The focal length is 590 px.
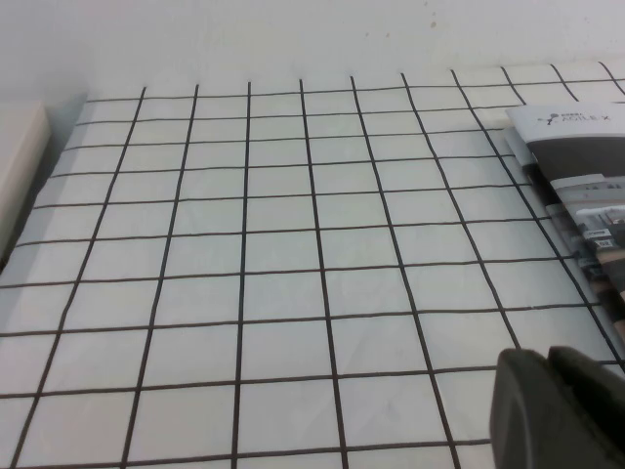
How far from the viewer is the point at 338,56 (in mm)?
560

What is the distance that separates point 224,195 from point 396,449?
233 millimetres

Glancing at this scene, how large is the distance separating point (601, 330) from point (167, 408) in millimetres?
247

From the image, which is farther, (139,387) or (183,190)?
(183,190)

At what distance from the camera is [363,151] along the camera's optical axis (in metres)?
0.492

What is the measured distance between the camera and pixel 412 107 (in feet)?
1.794

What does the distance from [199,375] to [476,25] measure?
0.416 meters

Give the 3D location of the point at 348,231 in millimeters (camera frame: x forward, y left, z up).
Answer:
(414, -28, 8)

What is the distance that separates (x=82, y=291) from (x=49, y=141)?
265mm

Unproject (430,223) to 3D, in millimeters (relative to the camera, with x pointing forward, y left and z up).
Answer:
(421, -87, 14)

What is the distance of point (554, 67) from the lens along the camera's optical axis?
58.2cm

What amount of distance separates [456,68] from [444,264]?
0.270m

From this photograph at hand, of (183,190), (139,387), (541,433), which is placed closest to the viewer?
(541,433)

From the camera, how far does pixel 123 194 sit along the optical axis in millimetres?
445

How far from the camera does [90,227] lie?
416 mm

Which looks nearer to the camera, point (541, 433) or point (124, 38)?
point (541, 433)

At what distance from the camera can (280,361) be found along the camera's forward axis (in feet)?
1.074

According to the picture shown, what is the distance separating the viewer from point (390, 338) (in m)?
0.340

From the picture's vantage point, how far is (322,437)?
0.957 ft

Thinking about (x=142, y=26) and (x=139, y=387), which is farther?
(x=142, y=26)

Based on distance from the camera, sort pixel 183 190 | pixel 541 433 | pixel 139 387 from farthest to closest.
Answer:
pixel 183 190, pixel 139 387, pixel 541 433

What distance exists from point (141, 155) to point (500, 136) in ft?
0.995

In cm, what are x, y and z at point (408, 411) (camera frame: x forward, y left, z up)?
(30.3, -5.1, -8.7)
